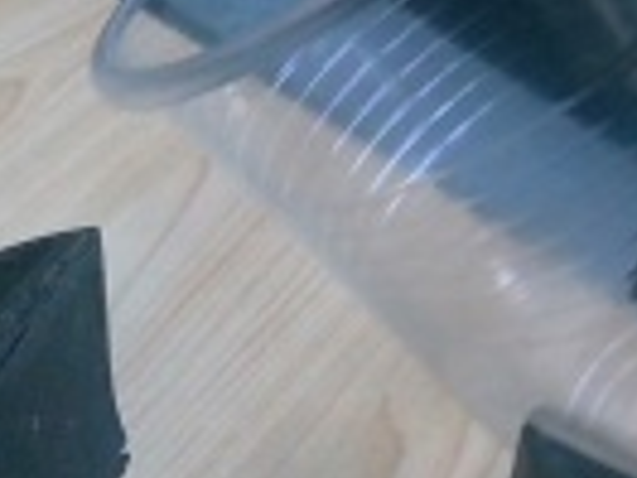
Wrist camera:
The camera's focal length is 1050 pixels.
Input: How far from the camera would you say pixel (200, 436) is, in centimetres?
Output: 27.6 centimetres
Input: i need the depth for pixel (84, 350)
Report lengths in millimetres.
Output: 95 millimetres
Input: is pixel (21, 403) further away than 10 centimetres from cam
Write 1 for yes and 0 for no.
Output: 0
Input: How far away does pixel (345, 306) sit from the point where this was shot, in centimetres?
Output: 31.7 centimetres
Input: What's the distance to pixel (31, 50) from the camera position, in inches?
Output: 14.2 inches
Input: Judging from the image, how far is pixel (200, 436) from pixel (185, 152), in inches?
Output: 4.2 inches
